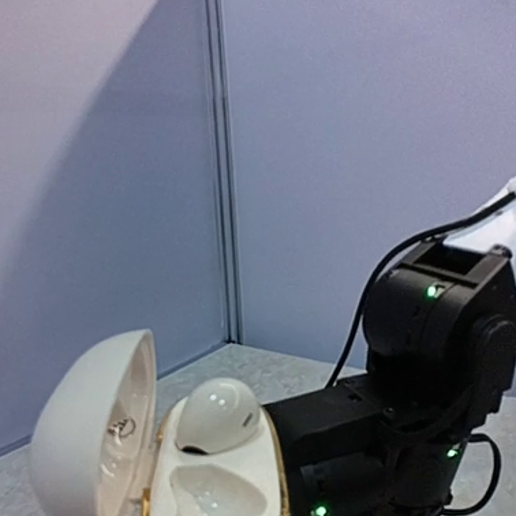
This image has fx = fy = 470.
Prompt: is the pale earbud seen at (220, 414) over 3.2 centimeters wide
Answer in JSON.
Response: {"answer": false}

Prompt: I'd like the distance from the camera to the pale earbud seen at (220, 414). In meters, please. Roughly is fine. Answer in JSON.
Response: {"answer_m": 0.08}

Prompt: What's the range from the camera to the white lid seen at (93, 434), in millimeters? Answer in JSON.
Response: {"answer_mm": 71}

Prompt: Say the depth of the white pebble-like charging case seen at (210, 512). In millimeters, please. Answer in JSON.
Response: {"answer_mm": 68}

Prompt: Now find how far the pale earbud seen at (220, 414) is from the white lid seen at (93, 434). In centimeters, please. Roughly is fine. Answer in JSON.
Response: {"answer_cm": 2}

